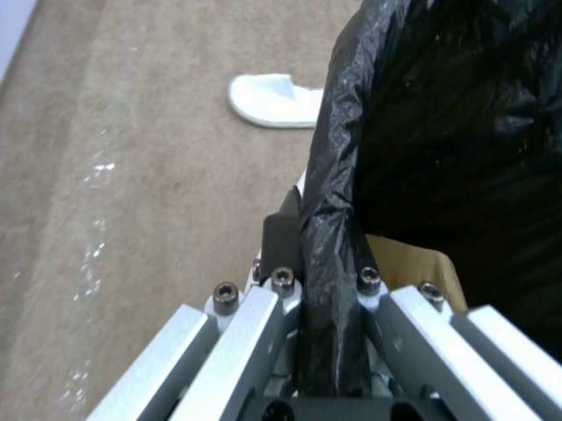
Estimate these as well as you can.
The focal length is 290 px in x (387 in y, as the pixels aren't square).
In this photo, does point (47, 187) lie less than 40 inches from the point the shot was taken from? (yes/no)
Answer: yes
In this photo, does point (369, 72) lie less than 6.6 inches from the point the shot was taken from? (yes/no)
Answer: yes
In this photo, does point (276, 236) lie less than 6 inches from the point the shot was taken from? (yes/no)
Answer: yes
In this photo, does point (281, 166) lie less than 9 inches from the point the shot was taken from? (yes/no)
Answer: no
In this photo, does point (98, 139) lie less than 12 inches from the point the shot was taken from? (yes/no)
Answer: no
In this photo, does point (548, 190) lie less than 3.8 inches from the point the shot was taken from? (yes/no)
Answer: no
